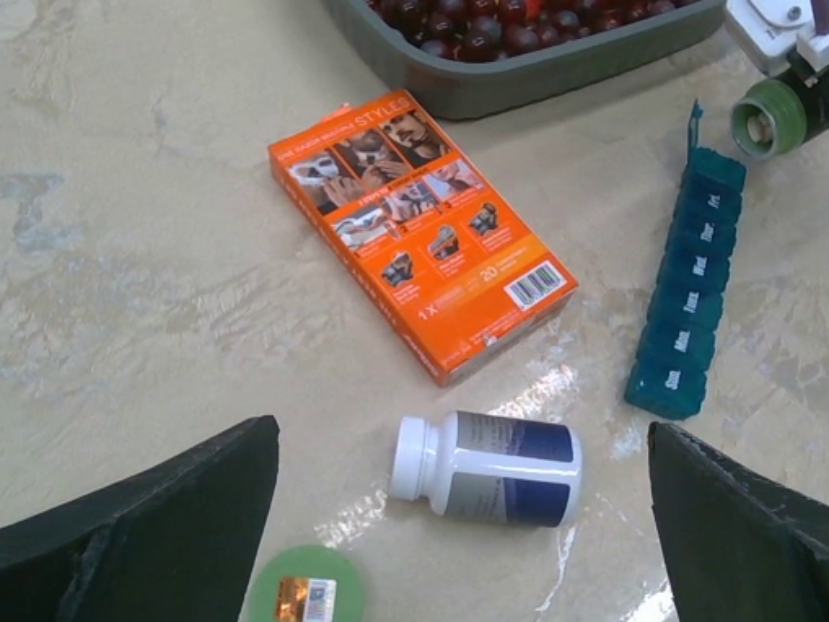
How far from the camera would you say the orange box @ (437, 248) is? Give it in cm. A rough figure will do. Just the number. 36
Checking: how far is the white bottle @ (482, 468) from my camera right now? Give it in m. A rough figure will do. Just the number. 0.29
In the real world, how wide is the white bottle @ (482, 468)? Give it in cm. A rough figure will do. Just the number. 5
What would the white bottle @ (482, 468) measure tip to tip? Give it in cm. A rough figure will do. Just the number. 9
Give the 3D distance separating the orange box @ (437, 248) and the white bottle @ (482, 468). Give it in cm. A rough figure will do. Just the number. 14
